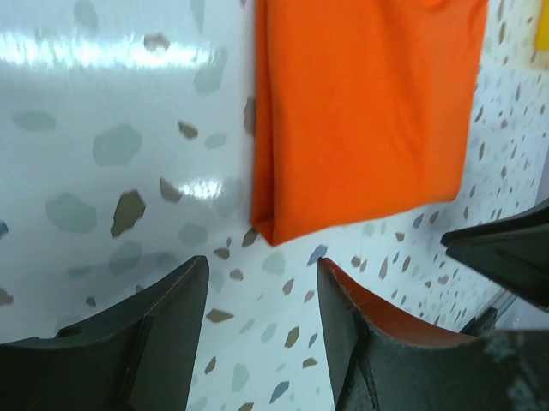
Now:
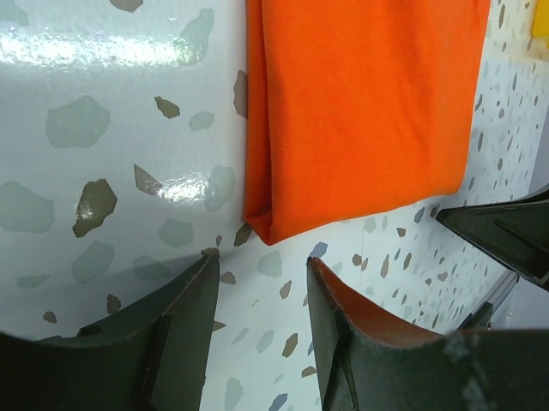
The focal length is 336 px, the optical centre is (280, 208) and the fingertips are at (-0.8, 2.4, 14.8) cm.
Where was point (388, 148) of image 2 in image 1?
[382, 162]
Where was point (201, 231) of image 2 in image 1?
[214, 233]
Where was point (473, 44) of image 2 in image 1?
[469, 63]
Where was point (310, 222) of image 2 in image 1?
[311, 226]
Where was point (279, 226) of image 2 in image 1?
[282, 230]
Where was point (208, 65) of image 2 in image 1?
[222, 93]
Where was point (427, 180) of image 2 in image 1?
[424, 189]
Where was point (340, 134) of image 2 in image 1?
[337, 149]
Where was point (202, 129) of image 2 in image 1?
[216, 147]
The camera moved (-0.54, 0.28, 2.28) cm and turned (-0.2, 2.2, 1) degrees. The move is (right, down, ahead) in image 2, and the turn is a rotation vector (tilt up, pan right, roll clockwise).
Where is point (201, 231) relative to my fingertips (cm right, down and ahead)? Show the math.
Same point in image 1: (214, 233)
Lens distortion: small
With the camera's turn undone = (214, 233) rotated by (0.2, -2.2, -1) degrees = (201, 233)
Disparity in y = 233 - 231 = 2 px, too small to triangulate
Depth by eye ~ 14.5 cm
Right of the camera = (x - centre x) * depth / focal length = (201 - 280) * 14.5 / 336 = -3.4 cm
Down from the camera = (y - centre y) * depth / focal length = (231 - 208) * 14.5 / 336 = 1.0 cm
Offset = (right, down, depth) - fingertips = (-3.4, 1.0, 14.5) - (-0.8, 2.4, 14.8) = (-2.6, -1.4, -0.3) cm
If I closed now, would that point be between the fingertips? maybe
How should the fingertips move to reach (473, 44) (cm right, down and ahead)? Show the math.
Same point in image 1: (469, 63)
Lens distortion: small
With the camera's turn undone = (469, 63) rotated by (0.2, -2.2, -1) degrees = (450, 61)
Disparity in x = 450 - 473 = -23 px
Pixels from centre = 450 - 280 = 170 px
Depth = (focal length * move right - pixels from centre * move ahead) / disparity = (336 * (-0.54) - 170 * 2.28) / (-23) = (-181.44 - 387.6) / (-23) = -569.04 / (-23) = 24.7 cm
Right of the camera ~ 14.5 cm
Down from the camera ~ -12.2 cm
Offset = (right, down, depth) - fingertips = (14.5, -12.2, 24.7) - (-0.8, 2.4, 14.8) = (15.3, -14.6, 9.9) cm
If I closed now, would that point be between the fingertips? no
